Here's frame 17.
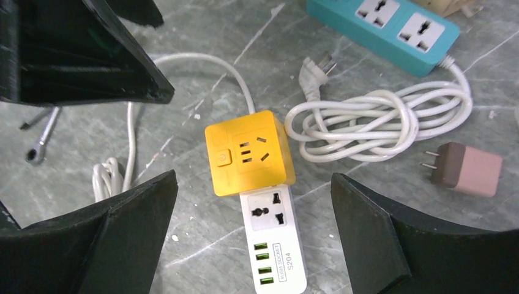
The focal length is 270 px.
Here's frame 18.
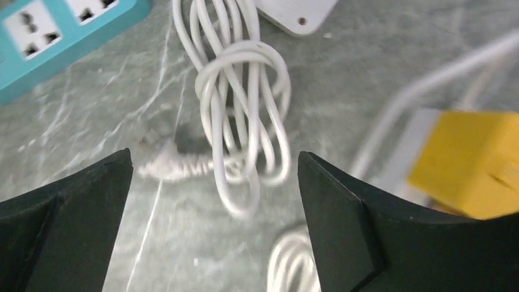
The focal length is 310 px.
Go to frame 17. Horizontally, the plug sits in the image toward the right.
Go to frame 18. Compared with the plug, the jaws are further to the right in the image.
